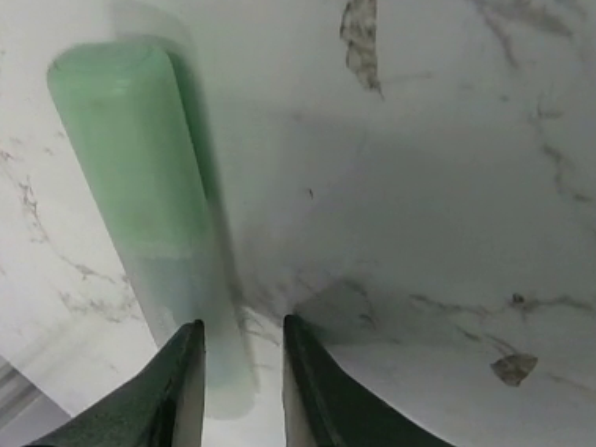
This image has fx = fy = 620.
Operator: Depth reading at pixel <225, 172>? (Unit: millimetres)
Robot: 129
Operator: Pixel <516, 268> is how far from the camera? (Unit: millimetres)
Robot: 95
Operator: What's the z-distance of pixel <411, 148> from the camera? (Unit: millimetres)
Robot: 95
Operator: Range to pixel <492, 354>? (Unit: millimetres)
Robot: 110
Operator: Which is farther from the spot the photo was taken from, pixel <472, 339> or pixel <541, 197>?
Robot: pixel <472, 339>
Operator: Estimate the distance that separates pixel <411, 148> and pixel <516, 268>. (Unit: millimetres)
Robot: 24
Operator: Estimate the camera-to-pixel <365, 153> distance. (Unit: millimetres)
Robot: 101
